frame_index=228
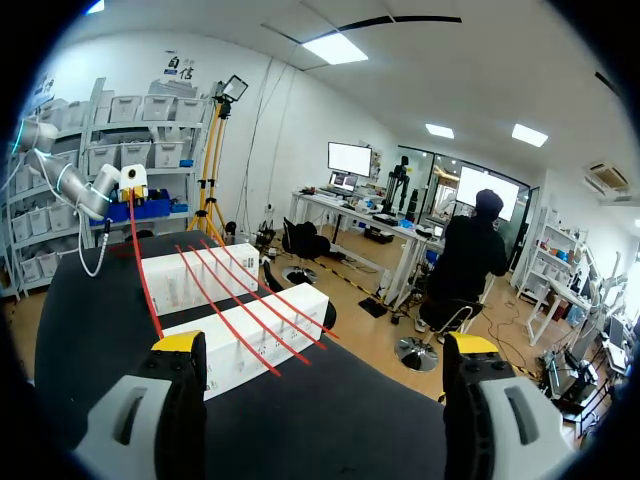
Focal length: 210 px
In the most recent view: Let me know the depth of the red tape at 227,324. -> 0.25 m.
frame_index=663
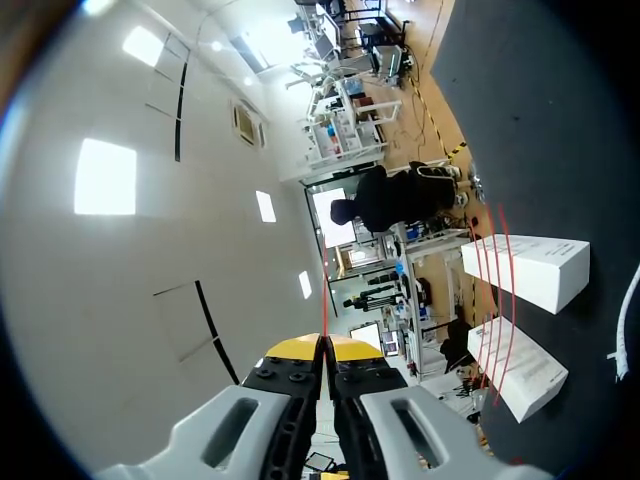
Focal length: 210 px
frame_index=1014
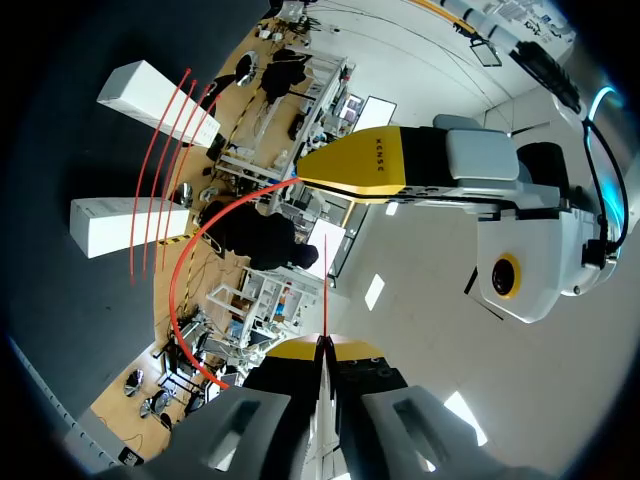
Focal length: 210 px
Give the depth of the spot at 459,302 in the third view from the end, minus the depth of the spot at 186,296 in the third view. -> -1.19 m.
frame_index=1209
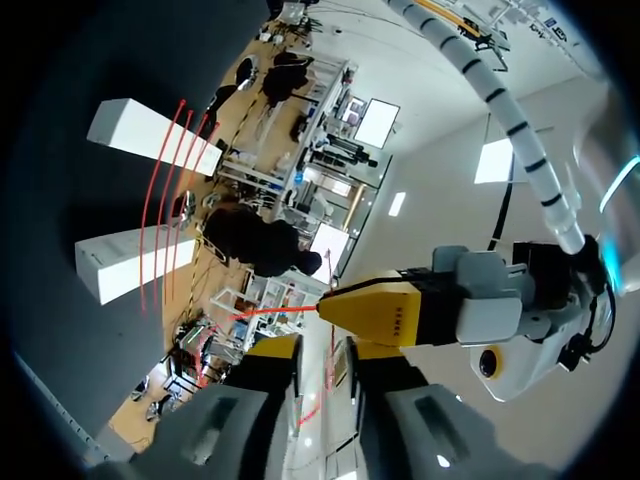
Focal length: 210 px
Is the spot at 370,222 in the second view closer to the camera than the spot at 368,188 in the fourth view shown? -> Yes.
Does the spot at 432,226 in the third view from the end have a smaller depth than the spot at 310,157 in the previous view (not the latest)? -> No.
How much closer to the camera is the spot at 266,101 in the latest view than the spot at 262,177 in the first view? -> 0.81 m.
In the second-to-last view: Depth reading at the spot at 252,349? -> 2.39 m.
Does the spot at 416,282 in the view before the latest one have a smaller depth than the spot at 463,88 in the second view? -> No.
